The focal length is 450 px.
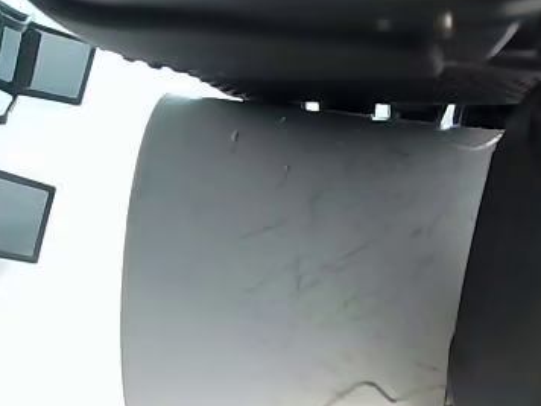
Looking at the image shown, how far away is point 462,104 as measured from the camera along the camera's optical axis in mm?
77

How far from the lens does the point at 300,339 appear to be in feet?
0.237

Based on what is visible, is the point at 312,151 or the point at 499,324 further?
the point at 312,151

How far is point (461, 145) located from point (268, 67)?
37 millimetres

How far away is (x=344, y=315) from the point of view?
0.071 metres

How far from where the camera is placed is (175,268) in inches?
2.98

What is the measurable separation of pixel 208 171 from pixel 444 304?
44mm

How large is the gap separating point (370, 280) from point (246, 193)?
0.081ft

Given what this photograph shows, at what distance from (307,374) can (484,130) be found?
0.054 meters

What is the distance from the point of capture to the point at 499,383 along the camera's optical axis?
0.055 meters

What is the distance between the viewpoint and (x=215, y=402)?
0.078 metres

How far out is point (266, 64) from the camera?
6.4 cm

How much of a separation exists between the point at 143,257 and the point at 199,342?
16 mm

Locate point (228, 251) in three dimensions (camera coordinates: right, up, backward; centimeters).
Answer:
(-0.7, -0.8, -7.5)

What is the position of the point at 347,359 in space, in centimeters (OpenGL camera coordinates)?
(1.2, -2.5, -7.1)

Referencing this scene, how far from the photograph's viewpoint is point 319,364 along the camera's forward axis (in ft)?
0.236

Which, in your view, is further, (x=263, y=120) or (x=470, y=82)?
(x=263, y=120)

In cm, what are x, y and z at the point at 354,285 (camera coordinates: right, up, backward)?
(1.3, -1.3, -7.1)

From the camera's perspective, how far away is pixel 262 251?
0.074 meters
